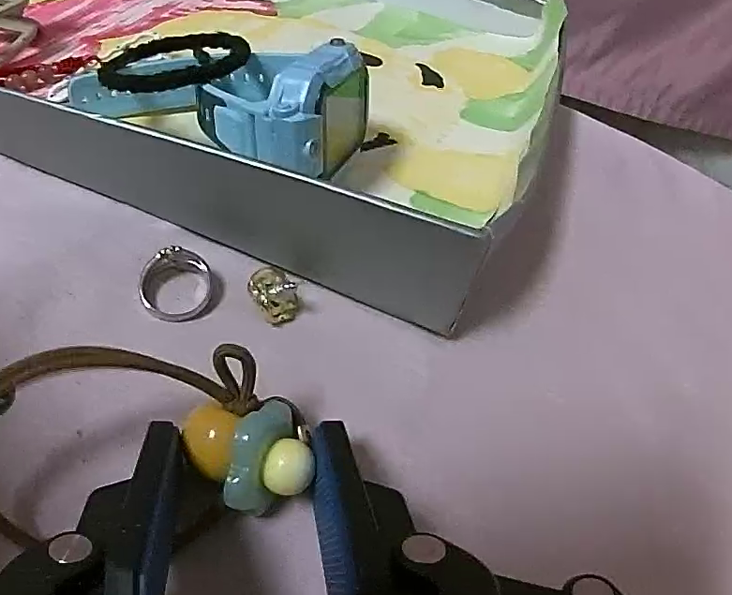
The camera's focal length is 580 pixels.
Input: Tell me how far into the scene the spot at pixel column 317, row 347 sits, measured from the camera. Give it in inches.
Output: 6.0
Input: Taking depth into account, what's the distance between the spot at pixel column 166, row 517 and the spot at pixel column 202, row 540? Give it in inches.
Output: 1.1
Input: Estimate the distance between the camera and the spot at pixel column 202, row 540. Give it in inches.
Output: 4.4
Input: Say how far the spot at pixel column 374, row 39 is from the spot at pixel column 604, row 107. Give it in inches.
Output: 44.5
